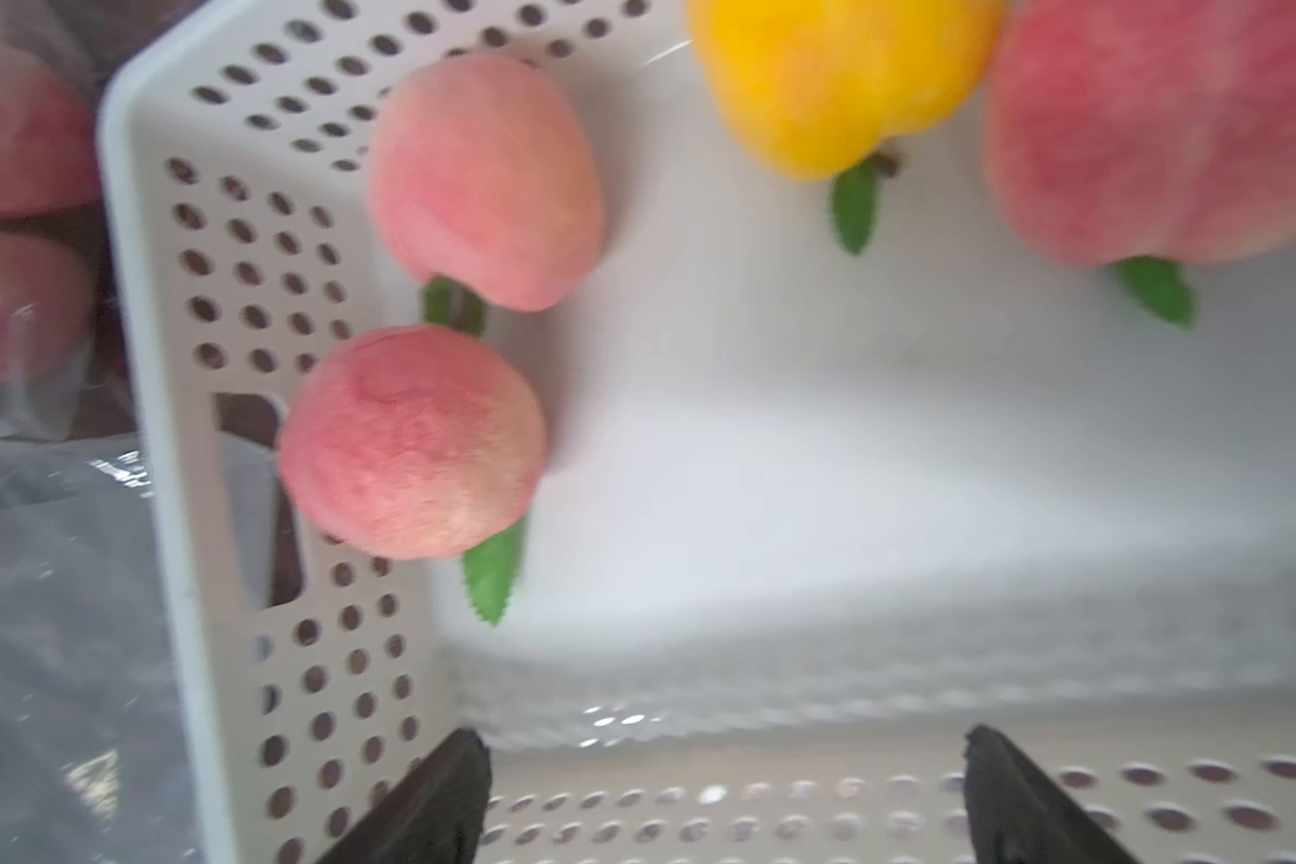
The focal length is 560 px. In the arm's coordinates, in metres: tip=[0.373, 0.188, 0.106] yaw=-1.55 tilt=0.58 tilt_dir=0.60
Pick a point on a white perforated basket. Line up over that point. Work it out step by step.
White perforated basket: at (918, 501)
Spot straight below the gripper: (819, 602)
Offset right in the picture ≈ 0.031 m
Offset up in the picture ≈ 0.032 m
Picture right, in the arm's axes = (cos(yaw), sin(yaw)) = (cos(-1.55), sin(-1.55)) = (0.021, -1.000)
Picture up, in the arm's axes = (-sin(yaw), cos(yaw)) = (1.000, 0.021)
Move = offset right · picture right + offset up · picture up = 0.031 · (0.021, -1.000) + 0.032 · (1.000, 0.021) = (0.033, -0.030) m
Goal = tip + move = (0.373, 0.188) + (0.033, -0.030) = (0.406, 0.158) m
Distance to move = √(0.033² + (-0.030)²) = 0.045 m
Lined up already (within 0.02 m)? 0.045 ≥ 0.02, so no
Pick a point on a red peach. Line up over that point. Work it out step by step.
Red peach: at (410, 445)
Spot straight below the gripper: (819, 602)
Offset right in the picture ≈ -0.106 m
Offset up in the picture ≈ 0.047 m
Picture right, in the arm's axes = (cos(yaw), sin(yaw)) = (cos(-1.55), sin(-1.55)) = (0.021, -1.000)
Picture up, in the arm's axes = (-sin(yaw), cos(yaw)) = (1.000, 0.021)
Move = offset right · picture right + offset up · picture up = -0.106 · (0.021, -1.000) + 0.047 · (1.000, 0.021) = (0.045, 0.107) m
Goal = tip + move = (0.373, 0.188) + (0.045, 0.107) = (0.418, 0.295) m
Distance to move = √(0.045² + 0.107²) = 0.116 m
Lined up already (within 0.02 m)? 0.116 ≥ 0.02, so no
